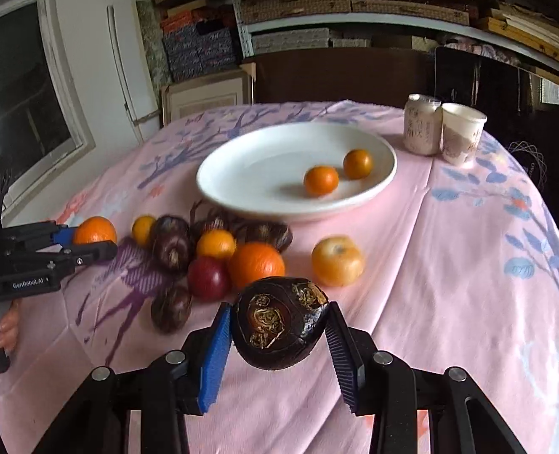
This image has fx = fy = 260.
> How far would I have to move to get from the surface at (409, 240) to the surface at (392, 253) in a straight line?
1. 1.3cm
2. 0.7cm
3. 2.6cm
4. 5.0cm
3. 2.6cm
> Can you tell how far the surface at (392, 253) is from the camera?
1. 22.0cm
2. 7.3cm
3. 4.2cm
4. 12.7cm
1. 22.0cm
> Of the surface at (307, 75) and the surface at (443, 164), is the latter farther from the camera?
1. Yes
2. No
2. No
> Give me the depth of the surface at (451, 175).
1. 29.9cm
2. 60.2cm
1. 29.9cm
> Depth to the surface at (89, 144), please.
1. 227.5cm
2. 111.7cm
2. 111.7cm
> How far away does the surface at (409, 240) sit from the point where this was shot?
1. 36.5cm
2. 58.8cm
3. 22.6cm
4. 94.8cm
3. 22.6cm
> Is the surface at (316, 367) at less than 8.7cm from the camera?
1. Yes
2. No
2. No
